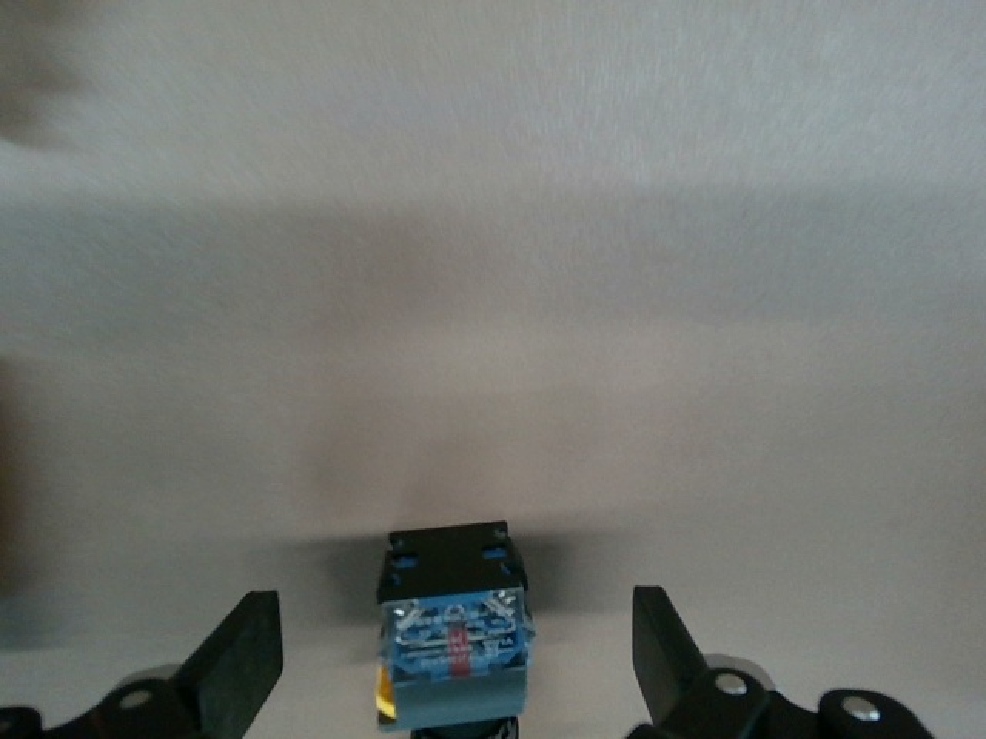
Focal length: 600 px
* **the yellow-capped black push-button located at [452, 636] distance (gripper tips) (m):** 0.025
